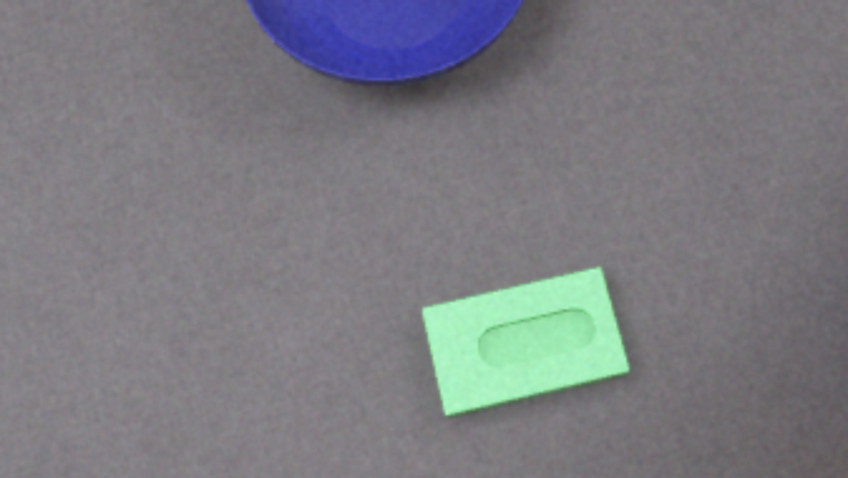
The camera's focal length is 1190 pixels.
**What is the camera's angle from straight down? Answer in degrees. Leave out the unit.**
21

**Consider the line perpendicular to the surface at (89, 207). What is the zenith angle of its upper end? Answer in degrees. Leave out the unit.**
0

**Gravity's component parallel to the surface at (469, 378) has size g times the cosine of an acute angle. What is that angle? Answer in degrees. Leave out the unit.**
90

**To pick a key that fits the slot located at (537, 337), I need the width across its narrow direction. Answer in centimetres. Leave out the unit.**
1.8

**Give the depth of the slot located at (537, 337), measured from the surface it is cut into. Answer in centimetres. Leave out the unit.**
0.4

